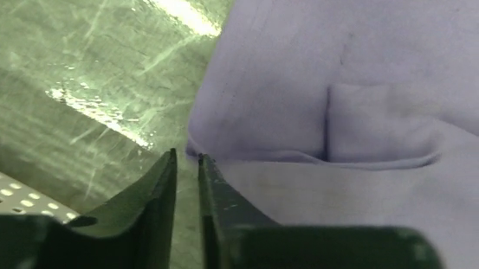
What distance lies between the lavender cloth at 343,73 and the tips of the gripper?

about 10 centimeters

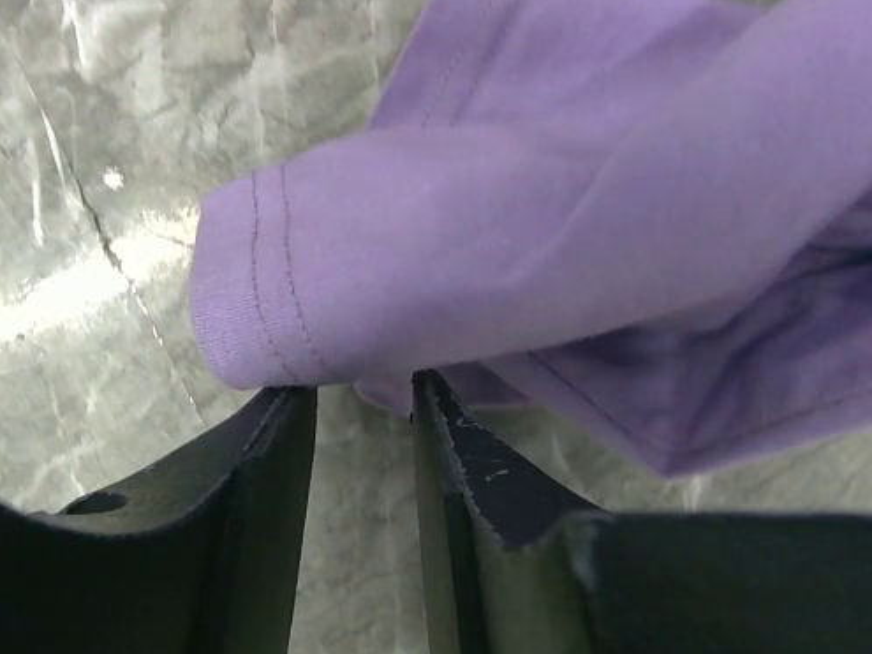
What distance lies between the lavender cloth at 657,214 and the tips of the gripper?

about 7 centimeters

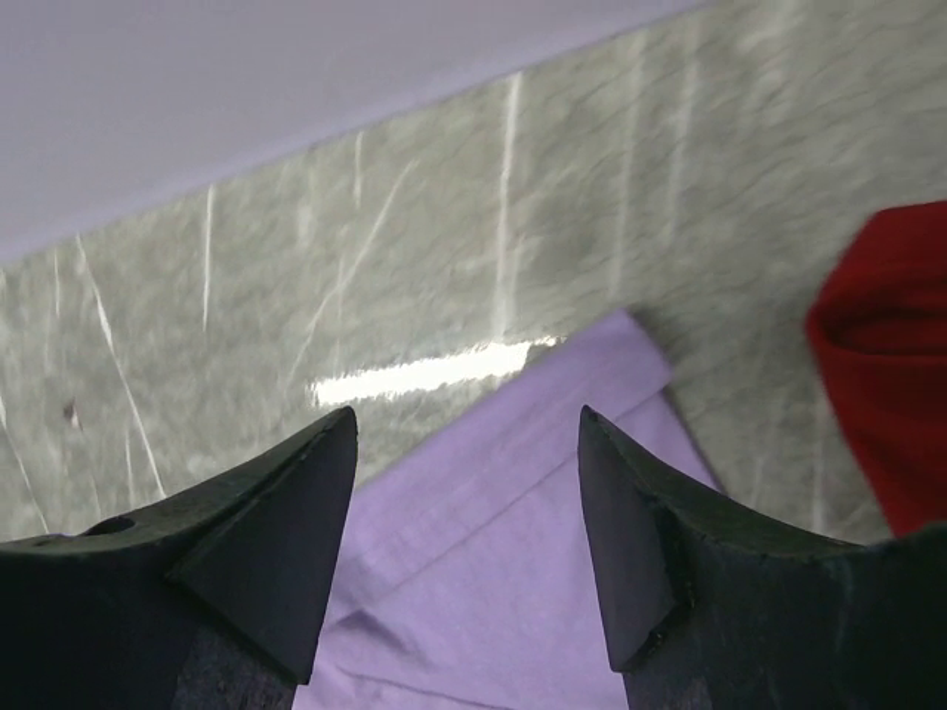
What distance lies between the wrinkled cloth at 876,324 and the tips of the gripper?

about 13 centimeters

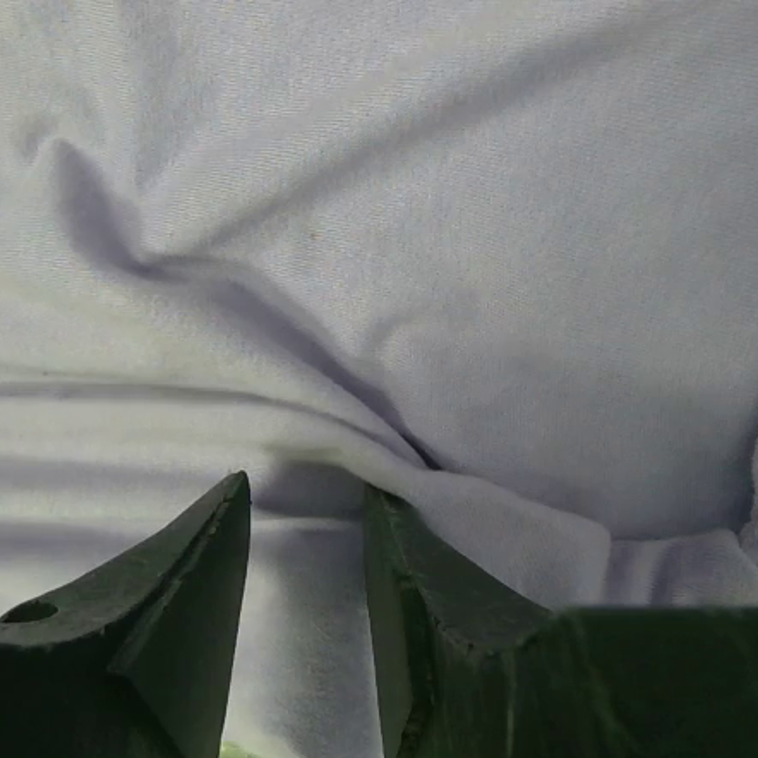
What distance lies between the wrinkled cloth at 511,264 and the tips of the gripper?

about 6 centimeters

